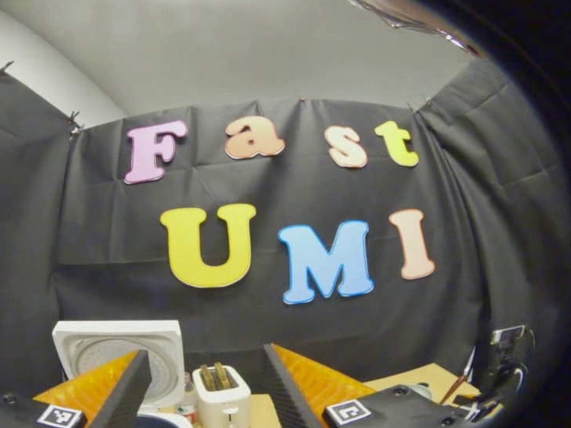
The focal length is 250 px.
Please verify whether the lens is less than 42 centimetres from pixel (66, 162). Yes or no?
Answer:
No.
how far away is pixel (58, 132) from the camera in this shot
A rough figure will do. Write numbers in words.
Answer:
Eighty-five centimetres.
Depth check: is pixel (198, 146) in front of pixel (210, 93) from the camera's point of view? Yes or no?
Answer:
Yes.
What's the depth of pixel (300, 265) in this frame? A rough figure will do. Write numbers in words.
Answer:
Ninety-three centimetres.
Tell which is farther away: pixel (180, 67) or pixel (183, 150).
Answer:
Pixel (180, 67).
